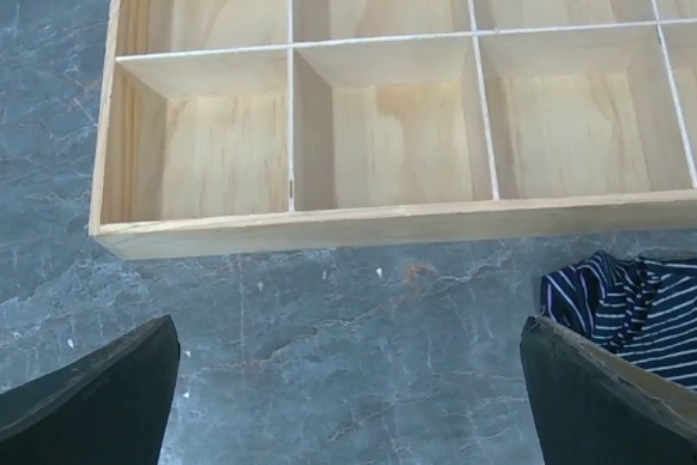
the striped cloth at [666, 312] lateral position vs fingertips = 16.7 centimetres to the right
